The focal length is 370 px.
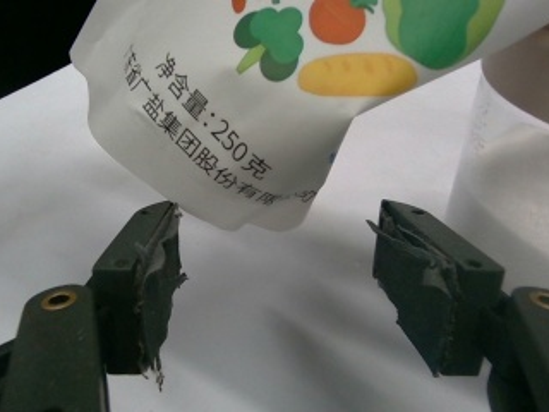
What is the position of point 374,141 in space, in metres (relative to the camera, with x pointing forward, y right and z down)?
(0.219, 0.057, -0.037)

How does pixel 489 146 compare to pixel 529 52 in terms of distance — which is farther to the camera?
pixel 489 146

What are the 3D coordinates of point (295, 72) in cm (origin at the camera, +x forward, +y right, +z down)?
(9.2, 0.5, -3.3)

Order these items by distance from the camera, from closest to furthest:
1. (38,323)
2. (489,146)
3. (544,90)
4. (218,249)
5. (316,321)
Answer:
1. (38,323)
2. (544,90)
3. (489,146)
4. (316,321)
5. (218,249)

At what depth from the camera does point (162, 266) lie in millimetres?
80

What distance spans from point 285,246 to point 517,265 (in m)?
0.086

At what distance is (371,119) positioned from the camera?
236mm

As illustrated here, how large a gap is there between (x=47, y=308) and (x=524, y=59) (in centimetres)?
11.1

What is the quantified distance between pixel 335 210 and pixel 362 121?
0.263 feet

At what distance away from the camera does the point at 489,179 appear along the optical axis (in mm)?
111

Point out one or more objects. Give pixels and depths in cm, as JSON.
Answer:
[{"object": "pouch", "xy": [244, 112], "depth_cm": 9.7}, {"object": "tape roll", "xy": [544, 112], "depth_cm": 8.6}]

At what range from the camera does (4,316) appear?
15.8cm

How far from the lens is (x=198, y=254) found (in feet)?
0.564

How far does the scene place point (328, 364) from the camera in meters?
0.130

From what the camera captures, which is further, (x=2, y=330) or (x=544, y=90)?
(x=2, y=330)

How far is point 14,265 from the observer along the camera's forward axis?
180 millimetres

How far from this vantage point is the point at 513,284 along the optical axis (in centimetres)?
11.5

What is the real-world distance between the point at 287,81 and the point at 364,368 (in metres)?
0.096
